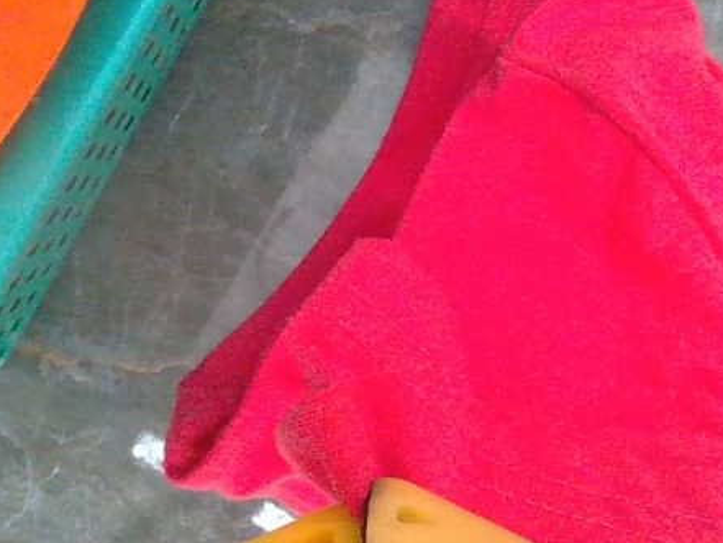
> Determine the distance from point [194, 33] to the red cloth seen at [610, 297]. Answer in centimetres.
16.2 cm
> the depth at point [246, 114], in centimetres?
22.0 cm
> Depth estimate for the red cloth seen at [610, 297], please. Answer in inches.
7.9 in
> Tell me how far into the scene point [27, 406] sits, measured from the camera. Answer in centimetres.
22.6 cm
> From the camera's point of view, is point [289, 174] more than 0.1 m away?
yes
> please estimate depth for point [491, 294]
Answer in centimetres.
20.1 cm
